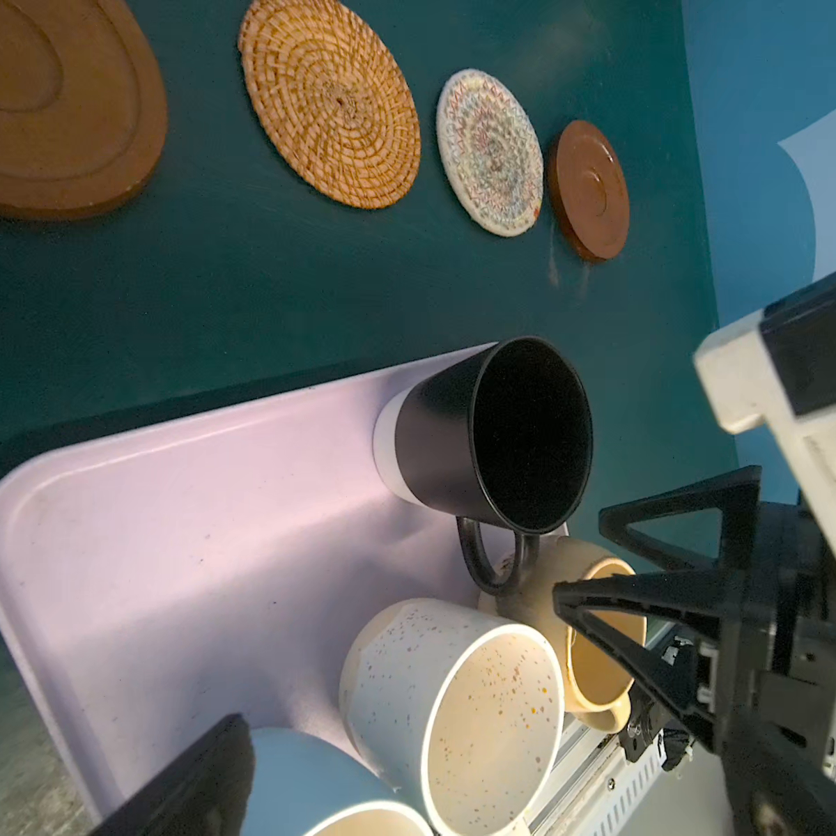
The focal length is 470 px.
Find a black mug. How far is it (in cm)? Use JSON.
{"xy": [468, 471], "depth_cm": 19.9}
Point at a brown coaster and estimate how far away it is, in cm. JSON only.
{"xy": [589, 193], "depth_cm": 41.6}
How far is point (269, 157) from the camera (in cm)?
24.1
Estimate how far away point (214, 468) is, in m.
0.220
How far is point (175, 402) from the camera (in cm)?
21.2
